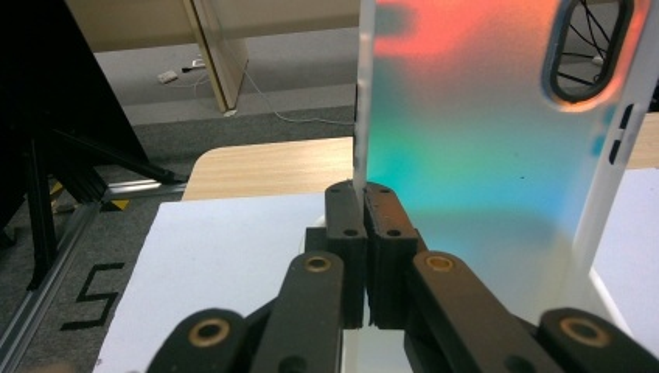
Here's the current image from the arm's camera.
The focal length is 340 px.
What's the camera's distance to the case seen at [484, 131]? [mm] 122 millimeters
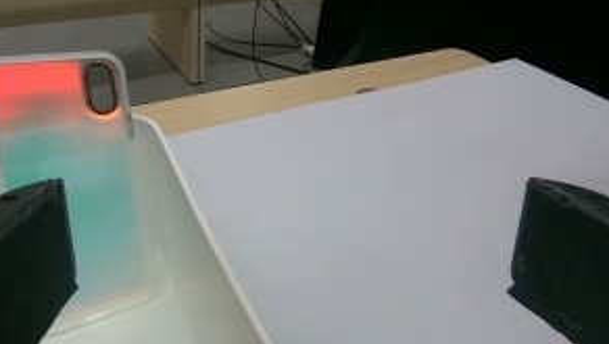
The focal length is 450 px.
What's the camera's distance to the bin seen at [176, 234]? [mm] 246 millimeters
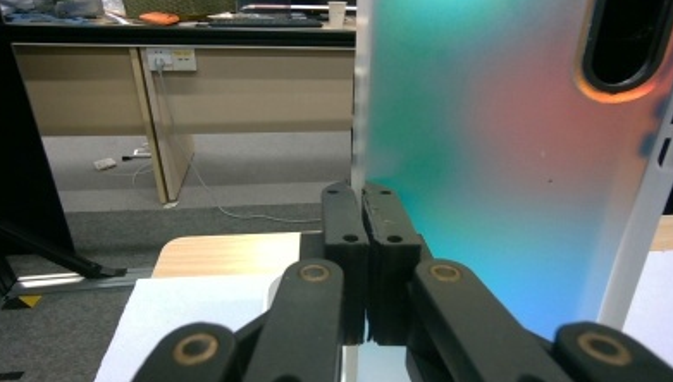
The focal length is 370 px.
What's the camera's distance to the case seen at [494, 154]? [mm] 117 millimeters
